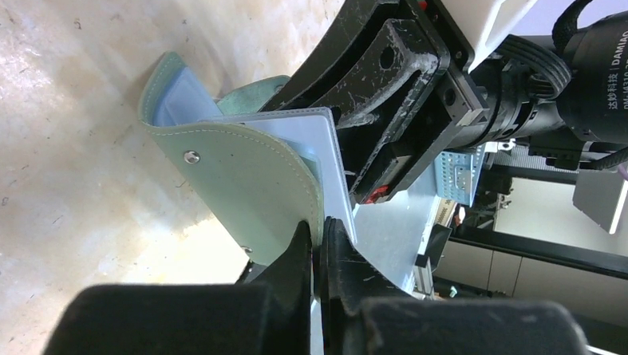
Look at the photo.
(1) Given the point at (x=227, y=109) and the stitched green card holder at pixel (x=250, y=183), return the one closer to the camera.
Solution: The stitched green card holder at pixel (x=250, y=183)
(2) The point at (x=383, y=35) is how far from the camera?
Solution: 12.5 centimetres
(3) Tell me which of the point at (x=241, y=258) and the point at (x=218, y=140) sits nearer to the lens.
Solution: The point at (x=218, y=140)
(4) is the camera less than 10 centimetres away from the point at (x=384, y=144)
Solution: No
